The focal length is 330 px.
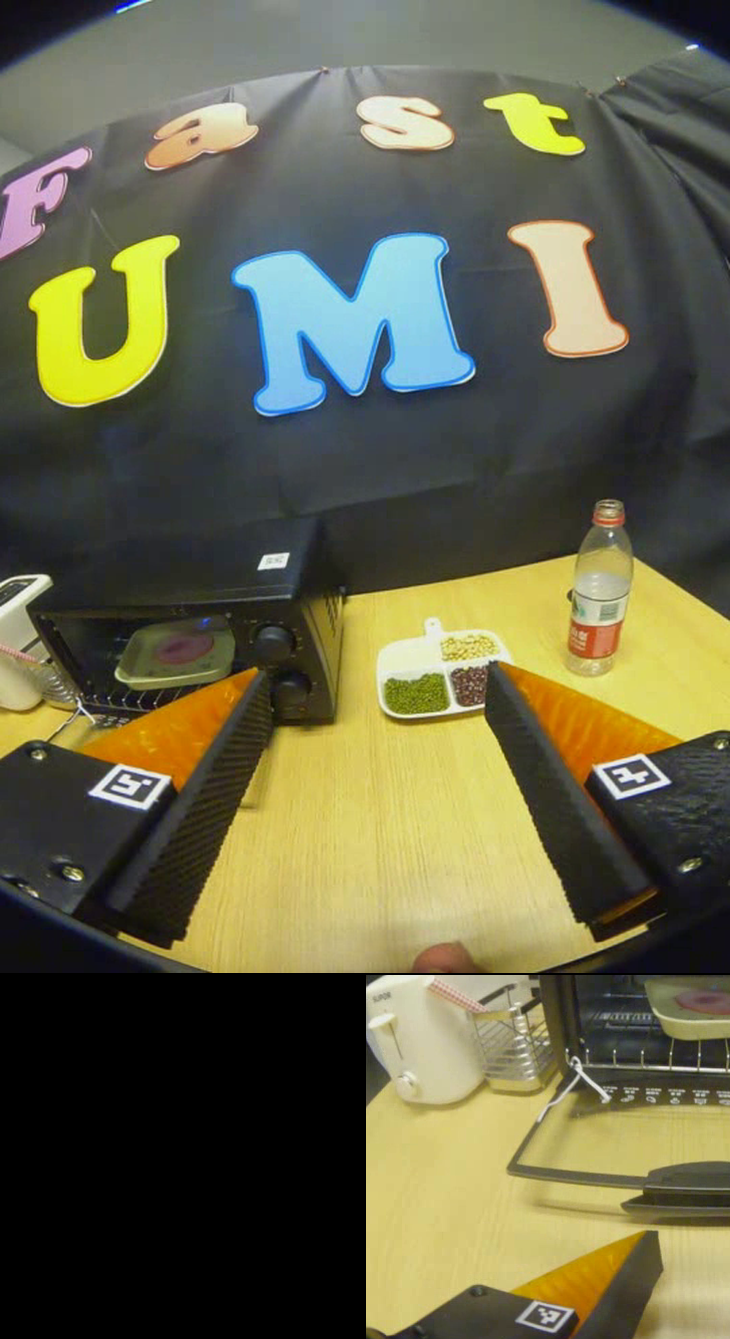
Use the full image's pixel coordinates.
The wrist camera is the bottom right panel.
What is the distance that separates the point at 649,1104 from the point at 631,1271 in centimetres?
21.1

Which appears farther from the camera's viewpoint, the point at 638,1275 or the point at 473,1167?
the point at 473,1167

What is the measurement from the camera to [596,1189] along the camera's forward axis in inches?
9.55

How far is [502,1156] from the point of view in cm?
31.2

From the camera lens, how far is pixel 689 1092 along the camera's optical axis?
0.26 m

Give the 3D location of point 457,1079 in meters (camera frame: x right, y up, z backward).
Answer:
(-0.113, 0.090, -0.361)

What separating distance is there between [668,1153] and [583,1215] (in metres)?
0.09

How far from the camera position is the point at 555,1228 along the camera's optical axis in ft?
0.75

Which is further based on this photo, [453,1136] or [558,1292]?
[453,1136]

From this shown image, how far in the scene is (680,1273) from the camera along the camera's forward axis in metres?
0.17

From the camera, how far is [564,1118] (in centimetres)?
31.4

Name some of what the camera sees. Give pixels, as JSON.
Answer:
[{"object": "oven", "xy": [723, 997]}]

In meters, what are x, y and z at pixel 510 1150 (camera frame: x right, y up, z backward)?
(-0.037, 0.006, -0.315)

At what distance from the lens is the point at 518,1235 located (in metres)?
0.23

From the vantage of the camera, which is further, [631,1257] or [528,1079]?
[528,1079]

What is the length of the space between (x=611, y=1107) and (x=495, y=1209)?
0.510 ft

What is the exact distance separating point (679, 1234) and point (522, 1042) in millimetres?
255

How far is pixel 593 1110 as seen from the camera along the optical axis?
1.013ft
